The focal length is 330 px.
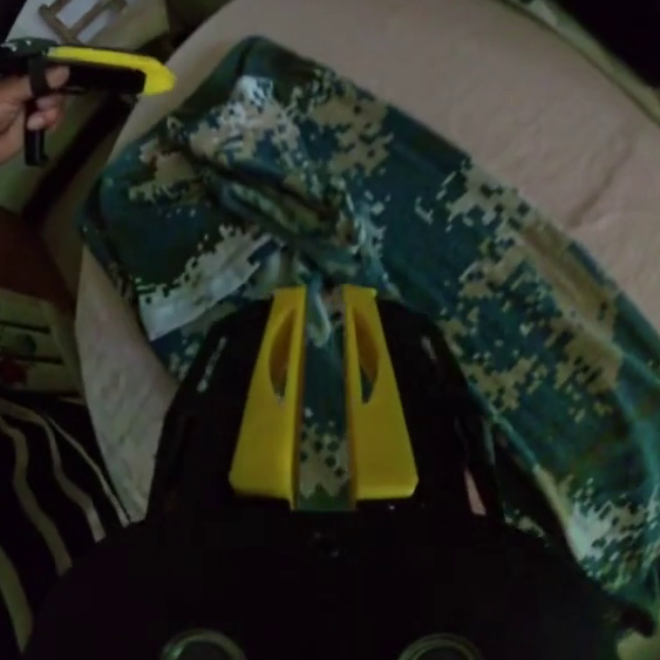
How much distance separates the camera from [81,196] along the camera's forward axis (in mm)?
1483

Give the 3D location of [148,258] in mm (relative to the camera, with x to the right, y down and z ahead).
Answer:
(-173, -65, 278)

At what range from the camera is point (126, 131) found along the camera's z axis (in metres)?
0.344

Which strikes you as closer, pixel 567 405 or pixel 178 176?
pixel 567 405

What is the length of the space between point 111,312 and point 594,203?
490 mm

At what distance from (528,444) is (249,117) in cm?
38.5

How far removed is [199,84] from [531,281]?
1.456ft

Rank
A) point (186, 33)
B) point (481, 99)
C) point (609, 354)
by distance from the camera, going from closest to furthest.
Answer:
1. point (609, 354)
2. point (481, 99)
3. point (186, 33)

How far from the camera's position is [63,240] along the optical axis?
4.862 ft

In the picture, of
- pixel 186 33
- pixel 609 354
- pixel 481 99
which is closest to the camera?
pixel 609 354

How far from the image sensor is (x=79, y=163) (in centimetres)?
151.4

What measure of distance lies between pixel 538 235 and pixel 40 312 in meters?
1.505

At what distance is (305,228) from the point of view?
0.256m

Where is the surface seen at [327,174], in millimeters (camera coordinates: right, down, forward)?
(-2, -135, 265)

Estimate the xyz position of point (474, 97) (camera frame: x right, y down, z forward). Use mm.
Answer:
(148, -227, 257)

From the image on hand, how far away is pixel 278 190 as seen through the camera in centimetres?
26.1

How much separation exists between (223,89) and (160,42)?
1.342 metres

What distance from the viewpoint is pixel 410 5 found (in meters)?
0.285

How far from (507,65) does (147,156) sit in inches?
16.93

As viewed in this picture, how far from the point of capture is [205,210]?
0.279 metres

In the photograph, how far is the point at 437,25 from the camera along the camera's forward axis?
0.274 meters

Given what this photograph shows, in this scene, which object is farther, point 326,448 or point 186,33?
point 186,33
